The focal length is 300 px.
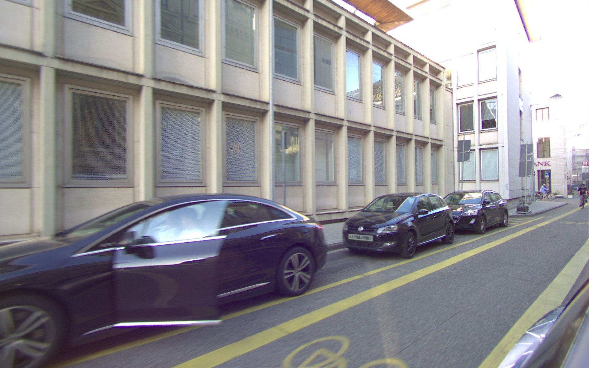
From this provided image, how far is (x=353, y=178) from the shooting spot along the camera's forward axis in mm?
13552

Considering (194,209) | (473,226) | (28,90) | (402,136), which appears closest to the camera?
(194,209)

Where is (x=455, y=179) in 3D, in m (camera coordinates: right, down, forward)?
(11.48, -0.08, 21.18)

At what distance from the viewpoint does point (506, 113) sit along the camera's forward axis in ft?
62.9

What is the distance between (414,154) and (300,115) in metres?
8.33

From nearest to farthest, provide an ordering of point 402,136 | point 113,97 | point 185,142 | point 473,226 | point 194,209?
point 194,209
point 113,97
point 185,142
point 473,226
point 402,136

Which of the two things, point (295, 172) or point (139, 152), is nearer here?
point (139, 152)

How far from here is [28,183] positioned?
20.9 feet

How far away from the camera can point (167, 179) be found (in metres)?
8.23

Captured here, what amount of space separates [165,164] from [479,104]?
20424 mm

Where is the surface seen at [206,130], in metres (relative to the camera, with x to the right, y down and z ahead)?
(-2.49, -1.42, 9.02)

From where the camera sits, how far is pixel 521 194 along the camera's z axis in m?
21.7

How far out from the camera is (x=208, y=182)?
9028 mm

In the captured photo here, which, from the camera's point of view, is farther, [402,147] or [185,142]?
[402,147]

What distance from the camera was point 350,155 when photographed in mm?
13442

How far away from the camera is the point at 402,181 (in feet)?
53.1

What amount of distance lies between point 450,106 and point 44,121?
72.2 feet

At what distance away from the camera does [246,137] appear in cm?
1024

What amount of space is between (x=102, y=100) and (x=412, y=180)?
47.6ft

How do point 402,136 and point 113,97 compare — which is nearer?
point 113,97

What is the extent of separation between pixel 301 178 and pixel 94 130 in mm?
8248

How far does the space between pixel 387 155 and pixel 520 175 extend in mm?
13387

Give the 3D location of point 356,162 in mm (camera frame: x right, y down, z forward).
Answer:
(3005, -778, 13778)
